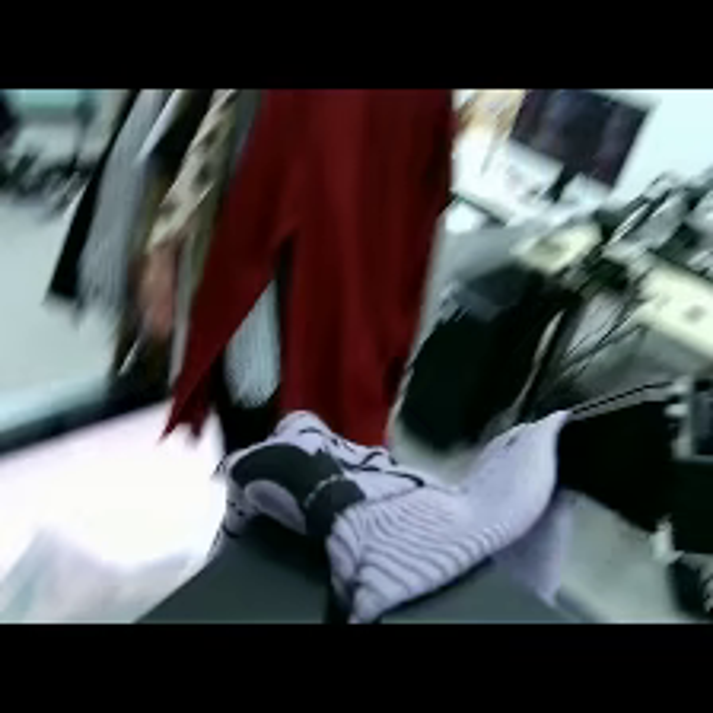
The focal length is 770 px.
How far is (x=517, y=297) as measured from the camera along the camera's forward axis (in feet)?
5.485

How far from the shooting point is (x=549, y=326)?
65.84 inches

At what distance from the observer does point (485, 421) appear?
5.431 ft

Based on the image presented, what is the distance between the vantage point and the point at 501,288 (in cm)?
167.8

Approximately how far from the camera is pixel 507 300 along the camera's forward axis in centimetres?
166.9

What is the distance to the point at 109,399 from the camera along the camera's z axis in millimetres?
996
